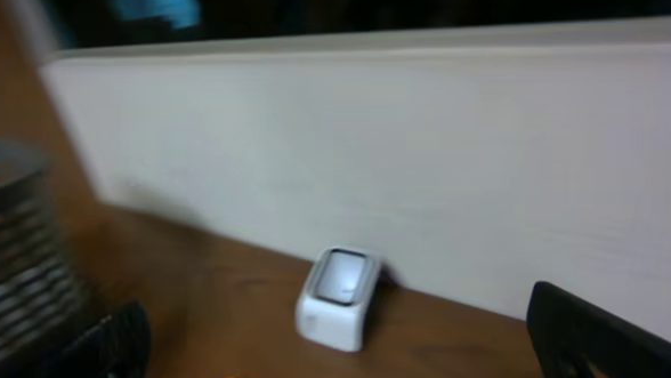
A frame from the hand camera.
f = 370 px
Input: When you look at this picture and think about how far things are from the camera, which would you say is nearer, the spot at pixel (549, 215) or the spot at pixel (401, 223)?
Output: The spot at pixel (549, 215) is in front.
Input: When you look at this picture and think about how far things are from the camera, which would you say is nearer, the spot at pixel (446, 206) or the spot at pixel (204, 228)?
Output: The spot at pixel (446, 206) is in front.
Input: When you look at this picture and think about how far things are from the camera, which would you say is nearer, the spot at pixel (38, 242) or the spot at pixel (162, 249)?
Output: The spot at pixel (38, 242) is in front.
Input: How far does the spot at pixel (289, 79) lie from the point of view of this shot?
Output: Approximately 52.1 cm.
